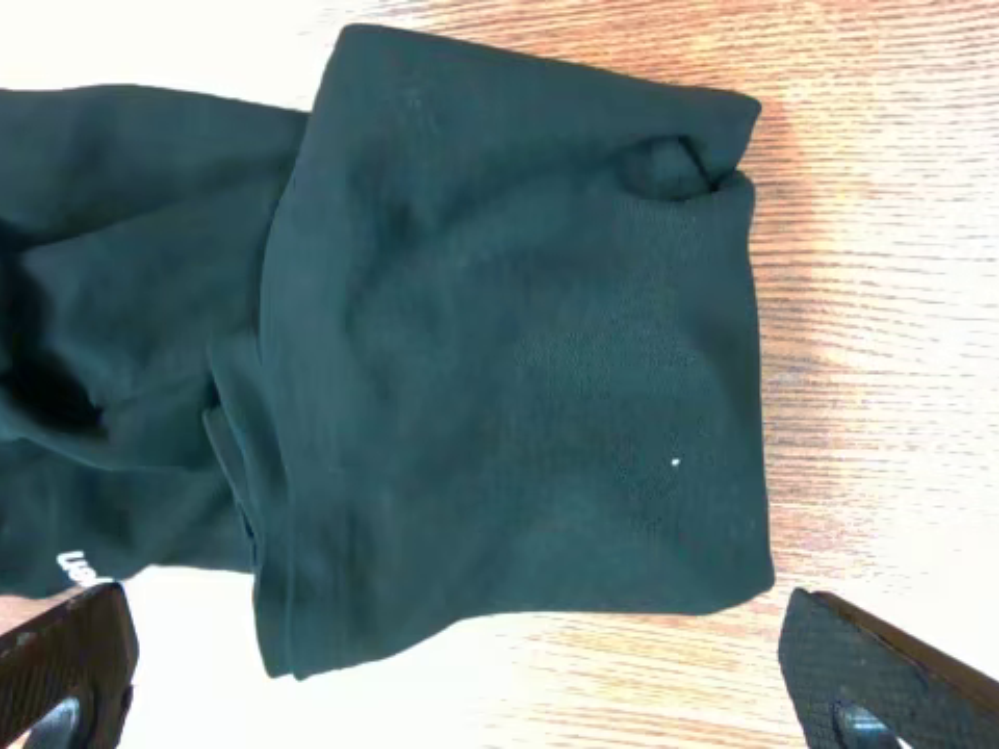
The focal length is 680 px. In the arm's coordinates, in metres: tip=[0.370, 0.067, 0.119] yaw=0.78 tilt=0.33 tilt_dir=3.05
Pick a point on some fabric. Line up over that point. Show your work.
Fabric: at (356, 256)
Going straight down, the gripper lands at: (547, 442)
Error right in the picture ≈ -0.056 m
Error up in the picture ≈ 0.050 m
Picture right, in the arm's axes = (cos(yaw), sin(yaw)) = (cos(0.78), sin(0.78)) = (0.711, 0.703)
Picture up, in the arm's axes = (-sin(yaw), cos(yaw)) = (-0.703, 0.711)
Move = error right * picture right + error up * picture up = -0.056 * (0.711, 0.703) + 0.050 * (-0.703, 0.711) = (-0.075, -0.004) m
New position = tip + move = (0.370, 0.067) + (-0.075, -0.004) = (0.295, 0.063) m
Distance to move = sqrt((-0.075)^2 + (-0.004)^2) = 0.075 m
Lined up before moving (within 0.02 m)? 0.075 >= 0.02, so no
